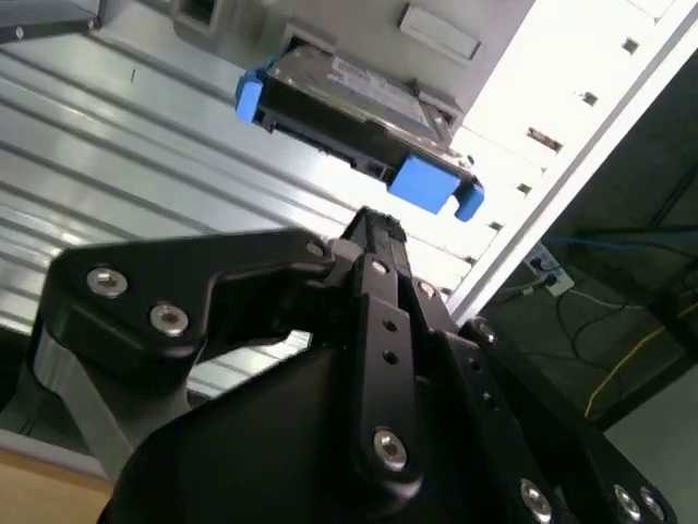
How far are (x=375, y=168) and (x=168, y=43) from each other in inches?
8.55

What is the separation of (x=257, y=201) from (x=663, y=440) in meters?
1.734

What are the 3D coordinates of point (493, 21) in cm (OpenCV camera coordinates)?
(9.8, -16.0, 28.8)

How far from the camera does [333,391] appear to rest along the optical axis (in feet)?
0.268

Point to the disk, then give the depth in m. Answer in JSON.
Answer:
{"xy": [350, 94], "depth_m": 0.203}

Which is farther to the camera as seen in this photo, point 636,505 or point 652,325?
point 652,325

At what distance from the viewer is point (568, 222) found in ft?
4.055

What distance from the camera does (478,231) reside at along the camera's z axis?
0.384 metres

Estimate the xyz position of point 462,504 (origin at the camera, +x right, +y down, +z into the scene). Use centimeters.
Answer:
(1.9, 4.1, 7.1)

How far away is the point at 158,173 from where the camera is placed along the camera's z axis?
36.5 centimetres

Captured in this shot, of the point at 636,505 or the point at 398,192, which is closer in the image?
the point at 636,505

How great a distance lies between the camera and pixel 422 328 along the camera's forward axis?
0.112 metres

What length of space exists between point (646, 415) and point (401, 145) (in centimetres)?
184.1

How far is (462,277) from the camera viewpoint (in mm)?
411

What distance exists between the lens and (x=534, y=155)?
1.135ft

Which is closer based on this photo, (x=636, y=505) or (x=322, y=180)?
(x=636, y=505)

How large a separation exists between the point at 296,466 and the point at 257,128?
12.38 inches

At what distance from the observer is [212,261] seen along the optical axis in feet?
0.298
